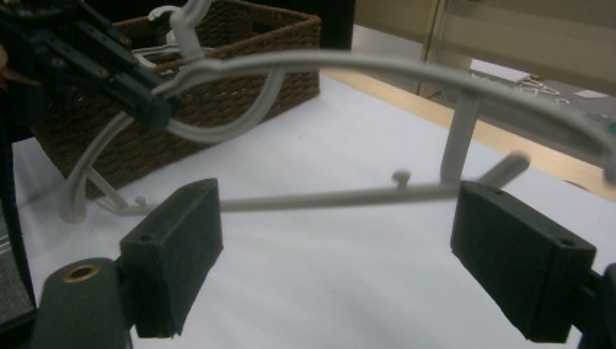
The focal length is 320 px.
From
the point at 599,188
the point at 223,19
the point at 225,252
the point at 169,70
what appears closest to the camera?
the point at 225,252

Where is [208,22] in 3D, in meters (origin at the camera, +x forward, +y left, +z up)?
(0.606, 0.190, 0.293)

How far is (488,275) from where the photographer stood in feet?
0.285

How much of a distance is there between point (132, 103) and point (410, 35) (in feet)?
6.016

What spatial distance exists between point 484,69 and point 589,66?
3.070 feet

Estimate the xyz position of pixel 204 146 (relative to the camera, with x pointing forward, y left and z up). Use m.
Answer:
(0.422, 0.138, 0.038)

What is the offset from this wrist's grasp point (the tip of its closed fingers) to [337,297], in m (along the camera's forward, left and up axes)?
(0.152, -0.017, -0.096)

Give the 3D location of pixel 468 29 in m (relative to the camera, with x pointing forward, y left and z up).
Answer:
(1.514, -0.777, 0.698)

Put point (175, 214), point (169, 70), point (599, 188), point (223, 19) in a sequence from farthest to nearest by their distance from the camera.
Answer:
point (223, 19)
point (599, 188)
point (169, 70)
point (175, 214)

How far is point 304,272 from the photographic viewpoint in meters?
0.284

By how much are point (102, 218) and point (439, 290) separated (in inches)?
13.46

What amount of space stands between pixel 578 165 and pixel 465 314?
30.9cm

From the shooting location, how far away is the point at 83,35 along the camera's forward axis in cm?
22.8

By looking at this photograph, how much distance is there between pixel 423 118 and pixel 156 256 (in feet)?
1.552

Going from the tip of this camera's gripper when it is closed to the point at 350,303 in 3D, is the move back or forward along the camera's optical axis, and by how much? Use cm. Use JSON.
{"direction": "forward", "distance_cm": 14.9}

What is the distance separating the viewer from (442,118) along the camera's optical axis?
50.4cm

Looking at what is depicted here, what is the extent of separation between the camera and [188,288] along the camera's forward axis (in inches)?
2.97

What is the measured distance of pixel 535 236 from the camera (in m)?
0.071

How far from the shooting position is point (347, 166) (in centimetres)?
39.7

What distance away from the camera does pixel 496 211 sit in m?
0.083

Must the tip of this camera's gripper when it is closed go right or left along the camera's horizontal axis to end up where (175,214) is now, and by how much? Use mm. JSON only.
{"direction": "left", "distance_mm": 40}

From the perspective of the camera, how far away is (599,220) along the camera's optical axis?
1.049ft

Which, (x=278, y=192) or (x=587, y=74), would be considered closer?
(x=278, y=192)

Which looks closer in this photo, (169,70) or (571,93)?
(169,70)

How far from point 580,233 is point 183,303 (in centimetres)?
37.9

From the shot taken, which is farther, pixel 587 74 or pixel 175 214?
pixel 587 74

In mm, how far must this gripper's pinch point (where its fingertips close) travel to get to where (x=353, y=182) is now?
265
